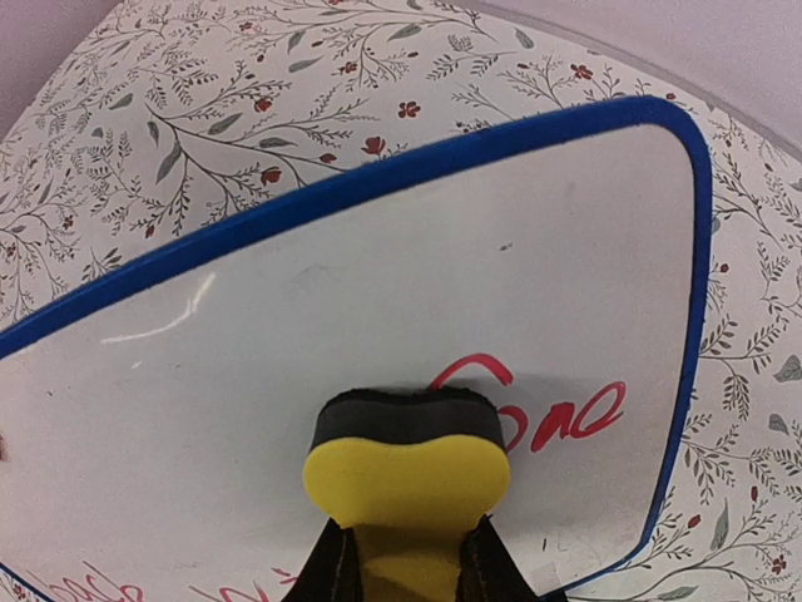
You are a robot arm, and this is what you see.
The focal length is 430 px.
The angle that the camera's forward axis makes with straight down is 18°.
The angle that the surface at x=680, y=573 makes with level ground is 0°.
